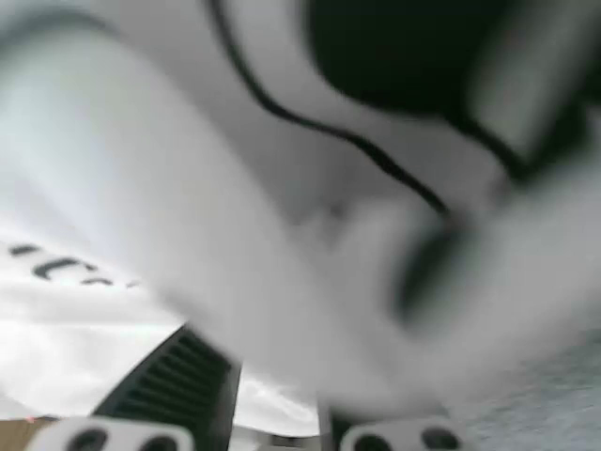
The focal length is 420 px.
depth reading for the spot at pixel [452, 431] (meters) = 0.076
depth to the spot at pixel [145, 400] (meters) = 0.082
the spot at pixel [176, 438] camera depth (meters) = 0.074
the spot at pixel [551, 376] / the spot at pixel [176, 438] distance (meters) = 0.163
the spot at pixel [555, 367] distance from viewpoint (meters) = 0.169
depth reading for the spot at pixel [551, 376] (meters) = 0.177
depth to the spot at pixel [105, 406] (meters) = 0.079
